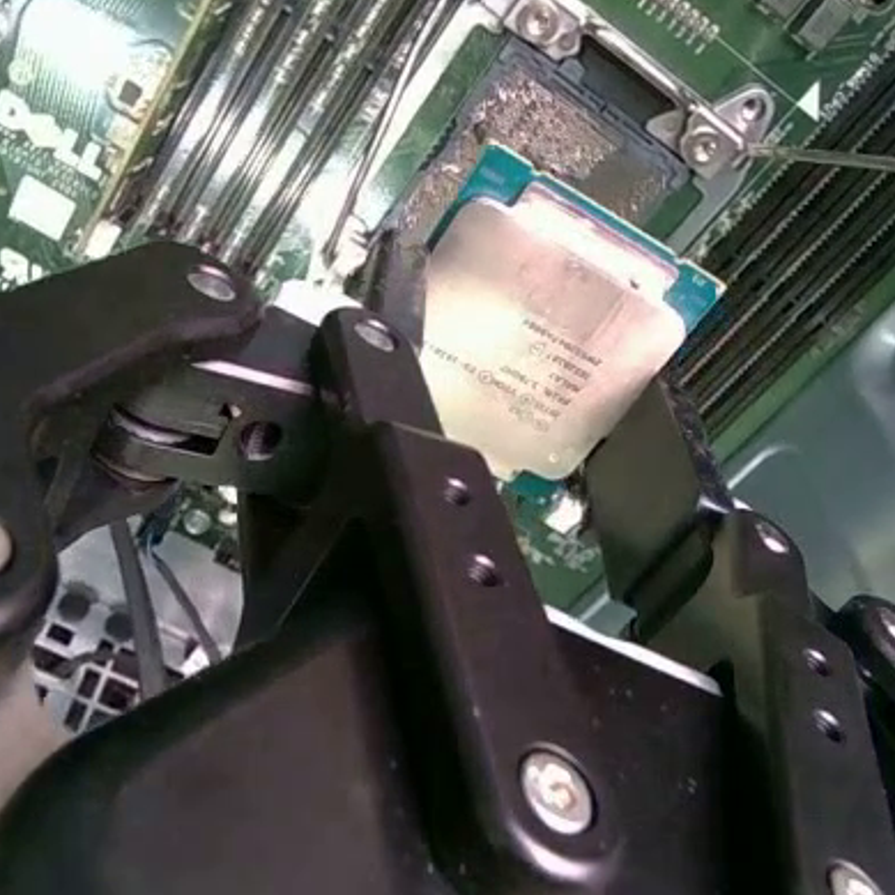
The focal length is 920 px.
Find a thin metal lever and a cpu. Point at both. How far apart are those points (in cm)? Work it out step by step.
Thin metal lever: at (884, 166), depth ≈ 20.2 cm
Cpu: at (562, 318), depth ≈ 14.9 cm
Difference in the image plane ≈ 8.8 cm
Depth difference = 20.2 − 14.9 = 5.3 cm
Total distance = √(difference in the image plane² + depth difference²) = √(8.8² + 5.3²) = 10.3 cm
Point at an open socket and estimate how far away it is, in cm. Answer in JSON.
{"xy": [594, 120], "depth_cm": 20.4}
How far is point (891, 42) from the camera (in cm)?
19.5
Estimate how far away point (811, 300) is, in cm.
22.6
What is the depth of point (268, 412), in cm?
10.8
